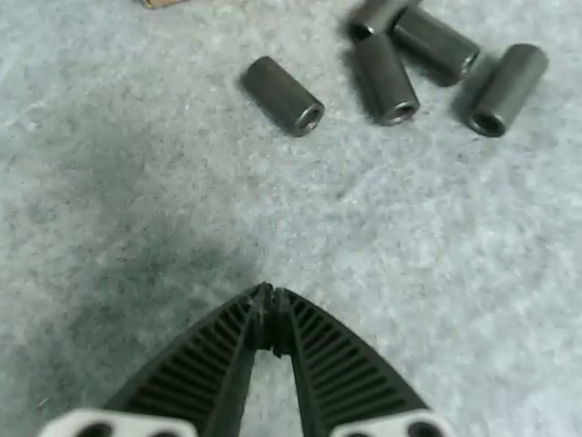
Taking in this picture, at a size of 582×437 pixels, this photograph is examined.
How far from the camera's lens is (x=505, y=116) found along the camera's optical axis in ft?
0.53

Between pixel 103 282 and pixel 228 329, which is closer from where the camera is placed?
pixel 228 329

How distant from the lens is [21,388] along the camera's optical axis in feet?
0.56

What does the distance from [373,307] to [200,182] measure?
0.09m

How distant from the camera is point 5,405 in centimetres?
16.9

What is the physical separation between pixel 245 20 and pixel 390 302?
146mm

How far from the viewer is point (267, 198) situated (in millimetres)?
175

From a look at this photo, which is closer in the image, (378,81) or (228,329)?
(228,329)

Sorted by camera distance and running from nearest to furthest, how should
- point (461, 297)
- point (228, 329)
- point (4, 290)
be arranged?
1. point (228, 329)
2. point (461, 297)
3. point (4, 290)

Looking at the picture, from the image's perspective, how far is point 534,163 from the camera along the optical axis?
16.5 centimetres

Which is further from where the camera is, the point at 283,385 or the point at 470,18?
the point at 470,18

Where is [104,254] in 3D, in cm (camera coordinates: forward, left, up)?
(17.8, 8.6, -1.5)

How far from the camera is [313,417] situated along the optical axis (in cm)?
8.0

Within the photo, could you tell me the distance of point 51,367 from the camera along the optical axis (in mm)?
170

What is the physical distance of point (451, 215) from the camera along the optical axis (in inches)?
6.49

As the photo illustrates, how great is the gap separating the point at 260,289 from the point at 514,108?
123 mm

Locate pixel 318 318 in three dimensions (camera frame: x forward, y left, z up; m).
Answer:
(0.110, -0.004, -0.027)

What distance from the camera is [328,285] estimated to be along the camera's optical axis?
164mm

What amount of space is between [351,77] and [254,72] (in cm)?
4.3

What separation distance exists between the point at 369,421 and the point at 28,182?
0.19 meters

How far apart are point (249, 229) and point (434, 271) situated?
77mm

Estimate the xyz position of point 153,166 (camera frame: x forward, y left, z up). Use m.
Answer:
(0.185, 0.067, 0.024)

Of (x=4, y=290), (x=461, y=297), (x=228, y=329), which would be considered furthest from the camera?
(x=4, y=290)
